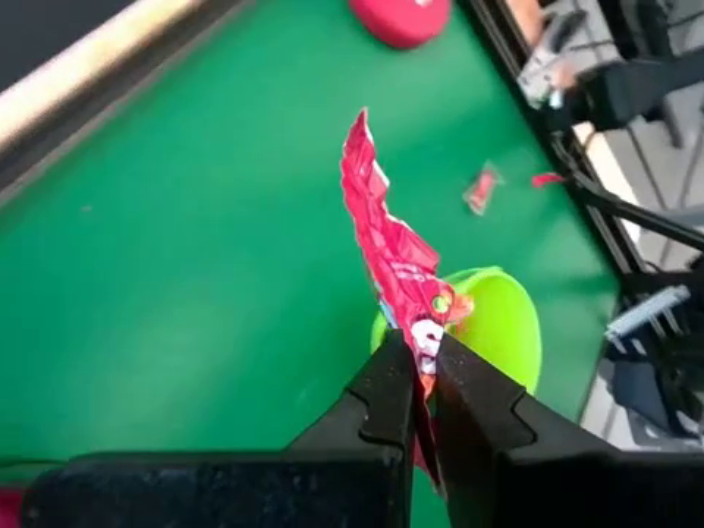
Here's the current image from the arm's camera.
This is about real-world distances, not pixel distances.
Query: Say how far pixel (480, 77) is from pixel (569, 335).
Result: 41.1 cm
Query: Which is nearer to the camera, would you say: pixel (62, 110) or pixel (198, 75)?
Result: Pixel (62, 110)
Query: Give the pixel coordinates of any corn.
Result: I don't see the corn anywhere in the frame.
Query: Locate a red packet and estimate the distance from the camera (cm).
Result: (421, 341), 9.6 cm
